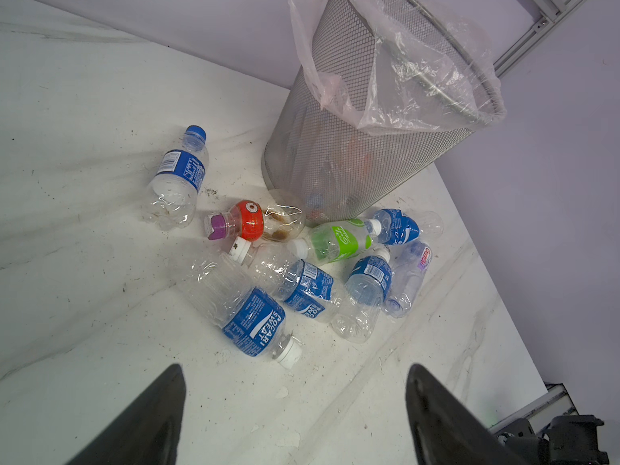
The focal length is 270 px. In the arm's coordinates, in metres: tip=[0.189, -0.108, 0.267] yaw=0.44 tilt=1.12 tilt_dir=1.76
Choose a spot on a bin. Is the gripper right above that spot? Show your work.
Bin: pixel (358, 156)
Spot straight below the gripper: (184, 411)
Gap right in the picture ≈ 0.130 m
Gap up in the picture ≈ 0.250 m
Picture right, in the arm's axes = (cos(yaw), sin(yaw)) = (cos(0.44), sin(0.44)) = (0.905, 0.426)
Picture up, in the arm's axes = (-sin(yaw), cos(yaw)) = (-0.426, 0.905)
Move = gap right · picture right + gap up · picture up = 0.130 · (0.905, 0.426) + 0.250 · (-0.426, 0.905) = (0.011, 0.282) m
Target = tip + move = (0.189, -0.108) + (0.011, 0.282) = (0.200, 0.174) m
Length of the move = √(0.011² + 0.282²) = 0.282 m
Lined up (within 0.02 m)? 0.282 ≥ 0.02, so no
